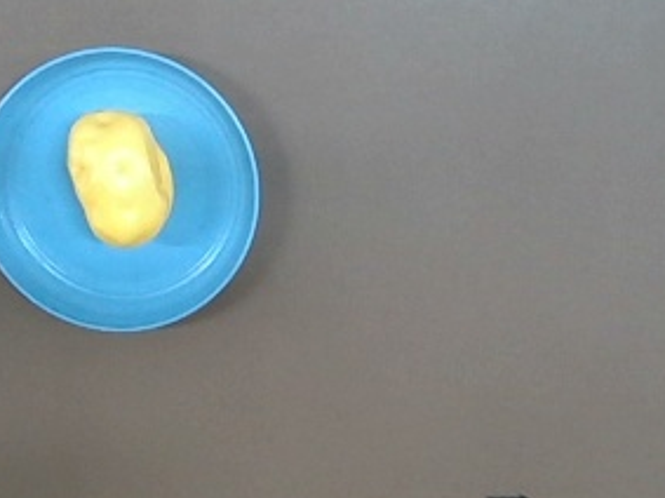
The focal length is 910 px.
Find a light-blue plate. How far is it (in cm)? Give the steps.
Position in the image: (97, 285)
Endpoints: (116, 48), (116, 330)
Apparent span = 330 - 48 = 282 px
Physical span: about 19.7 cm
Depth = focal length * physical span / apparent span = 910 * 19.7 / 282 = 63.6 cm
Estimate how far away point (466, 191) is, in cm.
63.7
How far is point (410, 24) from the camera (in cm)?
62.0
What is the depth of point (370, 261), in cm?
64.9
